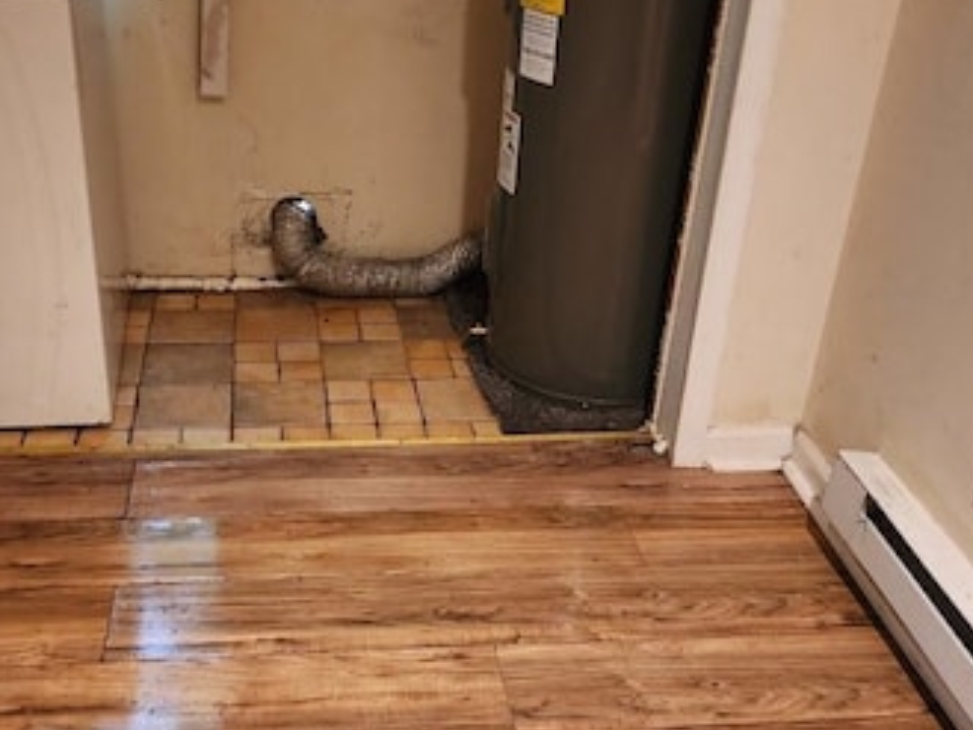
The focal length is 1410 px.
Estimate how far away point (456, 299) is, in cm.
461.7
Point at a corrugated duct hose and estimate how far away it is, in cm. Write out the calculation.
Pixel: (359, 270)
Opposite edges: (270, 243), (477, 264)
Span in the image = sqrt((477 - 270)^2 + (264 - 243)^2) = 208 px
Actual span: about 66.8 cm
Distance from the camera = focal length * actual span / span in the image = 1410 * 66.8 / 208 = 452.8 cm
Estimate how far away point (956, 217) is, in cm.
302.2
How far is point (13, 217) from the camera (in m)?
3.45
